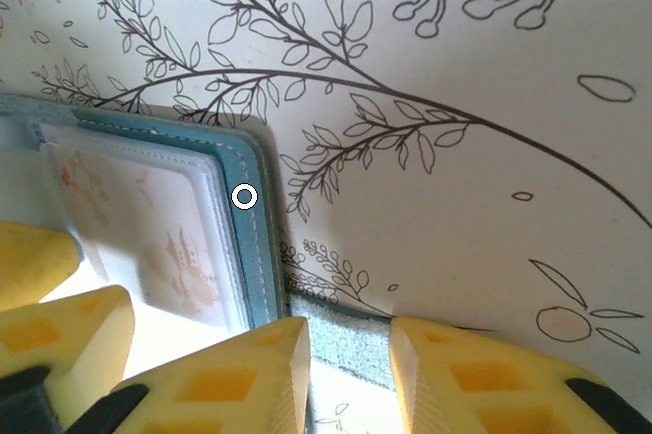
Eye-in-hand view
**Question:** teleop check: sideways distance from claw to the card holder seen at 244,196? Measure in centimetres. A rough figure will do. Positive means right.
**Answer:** -2

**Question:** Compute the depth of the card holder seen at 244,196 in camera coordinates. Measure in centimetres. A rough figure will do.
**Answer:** 9

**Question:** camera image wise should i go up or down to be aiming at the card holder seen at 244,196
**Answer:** up

